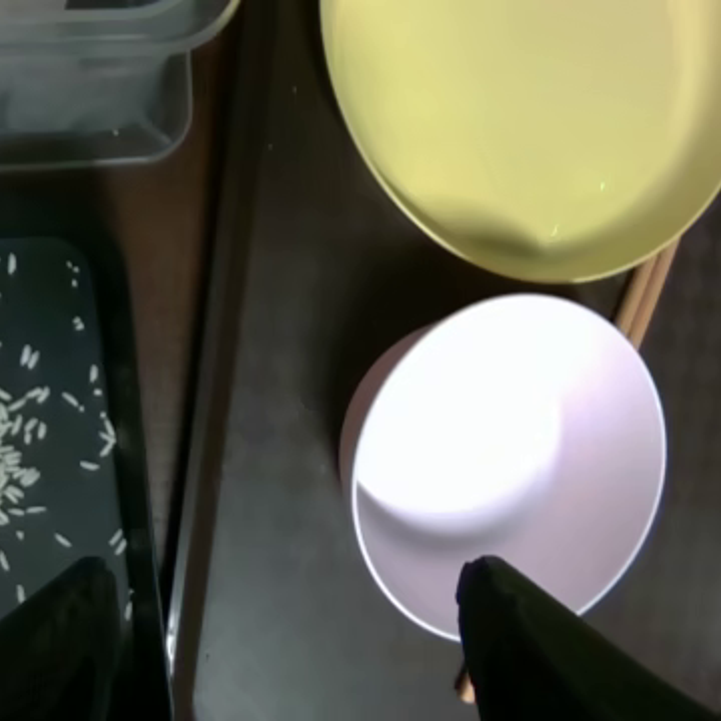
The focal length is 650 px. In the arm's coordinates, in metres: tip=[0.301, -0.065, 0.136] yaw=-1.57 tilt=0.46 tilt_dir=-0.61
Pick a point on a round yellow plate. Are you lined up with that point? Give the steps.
Round yellow plate: pixel (549, 113)
Where the gripper would land: (173, 422)
Gap right in the picture ≈ 0.149 m
Gap up in the picture ≈ 0.120 m
Picture right, in the arm's axes = (cos(yaw), sin(yaw)) = (cos(-1.57), sin(-1.57)) = (0.001, -1.000)
Picture up, in the arm's axes = (-sin(yaw), cos(yaw)) = (1.000, 0.001)
Move = gap right * picture right + gap up * picture up = 0.149 * (0.001, -1.000) + 0.120 * (1.000, 0.001) = (0.120, -0.149) m
Target = tip + move = (0.301, -0.065) + (0.120, -0.149) = (0.421, -0.214) m
Length of the move = sqrt(0.120^2 + (-0.149)^2) = 0.191 m
Lined up (within 0.02 m)? 0.191 >= 0.02, so no
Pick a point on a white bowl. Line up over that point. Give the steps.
White bowl: pixel (505, 449)
Where the gripper would land: (173, 422)
Gap right in the picture ≈ 0.137 m
Gap up in the picture ≈ -0.017 m
Picture right, in the arm's axes = (cos(yaw), sin(yaw)) = (cos(-1.57), sin(-1.57)) = (0.001, -1.000)
Picture up, in the arm's axes = (-sin(yaw), cos(yaw)) = (1.000, 0.001)
Move = gap right * picture right + gap up * picture up = 0.137 * (0.001, -1.000) + (-0.017) * (1.000, 0.001) = (-0.017, -0.137) m
Target = tip + move = (0.301, -0.065) + (-0.017, -0.137) = (0.284, -0.202) m
Length of the move = sqrt((-0.017)^2 + (-0.137)^2) = 0.138 m
Lined up already (within 0.02 m)? 0.138 >= 0.02, so no
